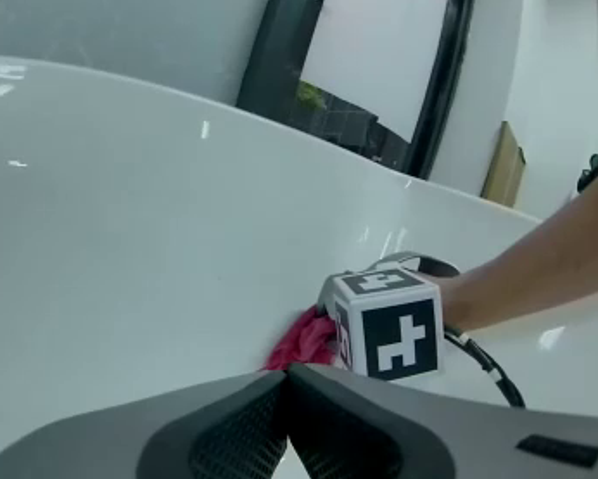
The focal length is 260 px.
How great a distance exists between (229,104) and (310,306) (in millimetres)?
624

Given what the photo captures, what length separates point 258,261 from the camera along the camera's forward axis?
27.7 centimetres

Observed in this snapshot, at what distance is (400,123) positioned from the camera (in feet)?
3.460

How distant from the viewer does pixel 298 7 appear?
0.613m

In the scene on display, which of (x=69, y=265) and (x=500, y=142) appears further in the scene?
(x=500, y=142)

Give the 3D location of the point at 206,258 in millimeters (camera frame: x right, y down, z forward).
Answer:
(-88, 18, 239)

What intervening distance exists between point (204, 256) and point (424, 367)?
0.672ft

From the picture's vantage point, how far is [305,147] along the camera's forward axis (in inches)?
11.16

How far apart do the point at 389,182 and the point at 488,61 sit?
46.93 inches

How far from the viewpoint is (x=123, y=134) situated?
0.571ft

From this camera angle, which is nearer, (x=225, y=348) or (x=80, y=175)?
(x=80, y=175)

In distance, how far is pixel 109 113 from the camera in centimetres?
16.4

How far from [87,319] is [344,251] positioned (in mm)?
308

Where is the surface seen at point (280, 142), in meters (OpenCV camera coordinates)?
(-0.018, -0.102, 0.263)

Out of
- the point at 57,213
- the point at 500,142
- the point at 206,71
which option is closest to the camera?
the point at 57,213

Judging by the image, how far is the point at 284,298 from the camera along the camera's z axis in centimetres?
30.9

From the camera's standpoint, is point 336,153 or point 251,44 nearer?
point 336,153

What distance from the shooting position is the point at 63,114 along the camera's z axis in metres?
0.142

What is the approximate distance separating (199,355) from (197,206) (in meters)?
0.157

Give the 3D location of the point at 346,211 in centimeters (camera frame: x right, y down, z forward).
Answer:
(6.3, -3.7, 34.4)

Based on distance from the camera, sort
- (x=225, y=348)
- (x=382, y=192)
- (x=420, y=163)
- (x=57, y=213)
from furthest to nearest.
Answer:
(x=420, y=163)
(x=382, y=192)
(x=225, y=348)
(x=57, y=213)

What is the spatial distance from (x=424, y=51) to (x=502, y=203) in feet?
2.656

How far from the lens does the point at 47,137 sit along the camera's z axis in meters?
0.138
